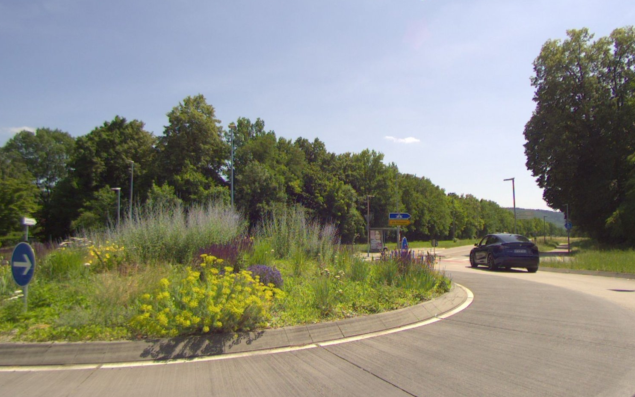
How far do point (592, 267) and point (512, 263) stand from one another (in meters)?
3.06

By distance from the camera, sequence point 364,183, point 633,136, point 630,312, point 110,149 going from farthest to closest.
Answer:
point 364,183 > point 110,149 > point 633,136 > point 630,312

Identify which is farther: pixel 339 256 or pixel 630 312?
pixel 339 256

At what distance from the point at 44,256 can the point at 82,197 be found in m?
49.3

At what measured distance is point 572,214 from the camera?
45.6m

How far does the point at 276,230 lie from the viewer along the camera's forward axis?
1145 centimetres

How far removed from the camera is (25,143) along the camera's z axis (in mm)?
59292

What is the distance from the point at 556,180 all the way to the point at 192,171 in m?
39.2

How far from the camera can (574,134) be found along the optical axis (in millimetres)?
42988

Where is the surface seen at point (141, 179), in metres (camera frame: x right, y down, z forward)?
(-20.39, -2.16, 49.58)

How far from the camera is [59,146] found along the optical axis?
61088mm

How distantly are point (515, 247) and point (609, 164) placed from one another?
111ft

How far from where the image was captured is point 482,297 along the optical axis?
828 centimetres

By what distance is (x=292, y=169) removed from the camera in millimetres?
56049

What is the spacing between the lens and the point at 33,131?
198 ft

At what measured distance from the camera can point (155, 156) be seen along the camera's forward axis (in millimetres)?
50064

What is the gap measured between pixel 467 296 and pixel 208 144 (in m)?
46.8

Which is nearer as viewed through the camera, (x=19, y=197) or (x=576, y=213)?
(x=576, y=213)

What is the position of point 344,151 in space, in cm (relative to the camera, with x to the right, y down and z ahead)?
(487, -787, 7443)

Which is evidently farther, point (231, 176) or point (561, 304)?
point (231, 176)

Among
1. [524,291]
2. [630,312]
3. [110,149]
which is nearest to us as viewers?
[630,312]

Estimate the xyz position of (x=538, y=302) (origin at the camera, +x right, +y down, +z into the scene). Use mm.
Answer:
(4224, 1909, 7898)

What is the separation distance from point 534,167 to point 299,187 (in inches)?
1175
